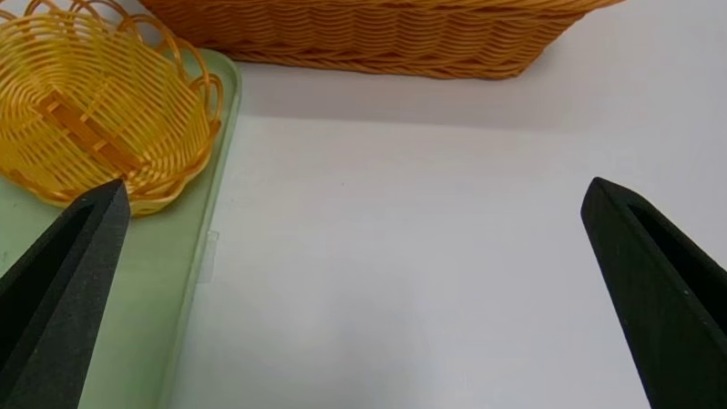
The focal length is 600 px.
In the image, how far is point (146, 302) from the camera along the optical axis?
0.28 m

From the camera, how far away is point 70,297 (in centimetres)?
8.8

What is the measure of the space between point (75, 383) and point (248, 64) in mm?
320

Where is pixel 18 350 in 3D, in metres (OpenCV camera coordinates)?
(-0.048, 0.020, 0.077)

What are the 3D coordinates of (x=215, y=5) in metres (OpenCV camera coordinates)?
(-0.080, -0.106, 0.314)

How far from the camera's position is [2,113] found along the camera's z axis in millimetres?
323

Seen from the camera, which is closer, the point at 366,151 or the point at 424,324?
the point at 424,324

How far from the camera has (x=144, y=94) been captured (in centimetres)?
32.9

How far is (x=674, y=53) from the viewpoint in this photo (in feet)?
1.34

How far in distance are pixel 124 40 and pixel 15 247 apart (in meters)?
0.13

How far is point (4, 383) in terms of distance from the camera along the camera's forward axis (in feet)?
0.23

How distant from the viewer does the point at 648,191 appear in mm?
340

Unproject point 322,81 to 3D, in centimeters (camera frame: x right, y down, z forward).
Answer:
(-2.7, -7.8, 38.0)

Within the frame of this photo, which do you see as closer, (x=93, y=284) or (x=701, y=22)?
(x=93, y=284)

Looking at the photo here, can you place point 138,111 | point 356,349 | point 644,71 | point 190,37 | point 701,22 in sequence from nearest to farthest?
point 356,349, point 138,111, point 190,37, point 644,71, point 701,22

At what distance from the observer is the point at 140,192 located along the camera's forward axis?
0.850ft

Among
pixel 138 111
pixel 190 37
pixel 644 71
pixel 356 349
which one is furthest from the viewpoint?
pixel 644 71

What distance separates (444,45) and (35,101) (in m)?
0.24

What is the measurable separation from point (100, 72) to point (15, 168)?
0.276 feet

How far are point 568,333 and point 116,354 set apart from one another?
21.3 cm

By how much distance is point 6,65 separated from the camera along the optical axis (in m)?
0.34

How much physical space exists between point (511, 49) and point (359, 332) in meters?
0.18

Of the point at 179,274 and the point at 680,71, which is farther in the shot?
the point at 680,71
